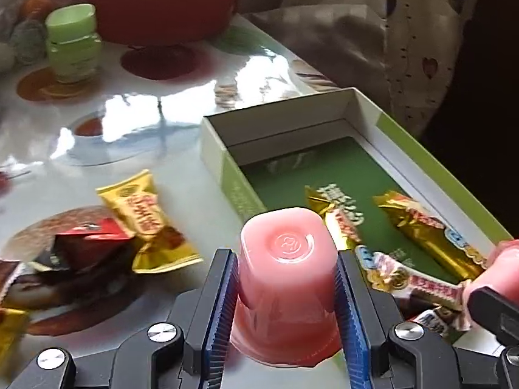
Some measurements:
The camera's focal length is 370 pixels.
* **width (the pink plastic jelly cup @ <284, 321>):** 2.7 cm
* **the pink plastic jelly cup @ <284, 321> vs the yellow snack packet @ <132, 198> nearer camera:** the pink plastic jelly cup
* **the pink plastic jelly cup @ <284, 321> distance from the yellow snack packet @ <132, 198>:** 15.0 cm
